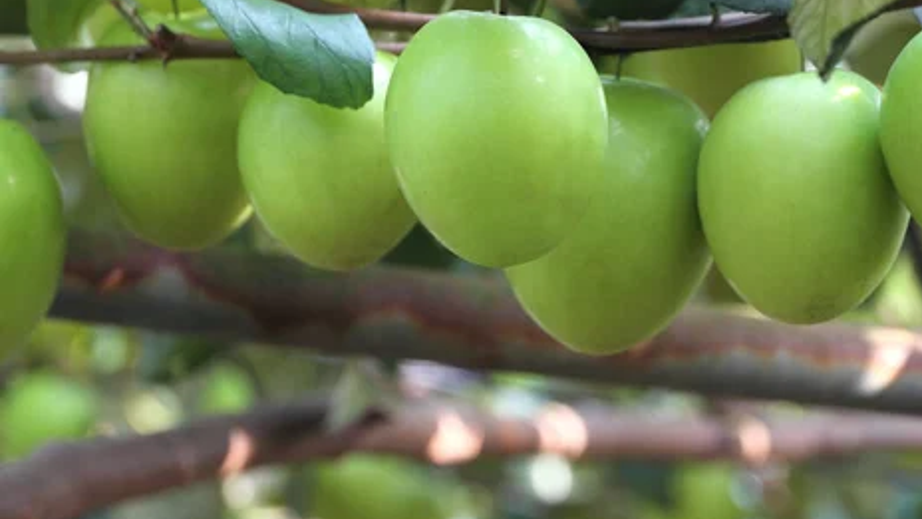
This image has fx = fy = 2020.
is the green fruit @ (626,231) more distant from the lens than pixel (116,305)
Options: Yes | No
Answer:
No
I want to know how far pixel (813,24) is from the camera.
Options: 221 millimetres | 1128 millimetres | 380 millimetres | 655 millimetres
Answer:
380 millimetres
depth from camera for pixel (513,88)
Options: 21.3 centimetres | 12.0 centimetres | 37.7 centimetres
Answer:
37.7 centimetres
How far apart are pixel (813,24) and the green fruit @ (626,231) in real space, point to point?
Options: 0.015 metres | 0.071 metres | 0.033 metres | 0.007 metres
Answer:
0.071 metres
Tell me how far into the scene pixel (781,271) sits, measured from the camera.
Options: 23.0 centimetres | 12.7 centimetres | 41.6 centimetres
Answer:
41.6 centimetres
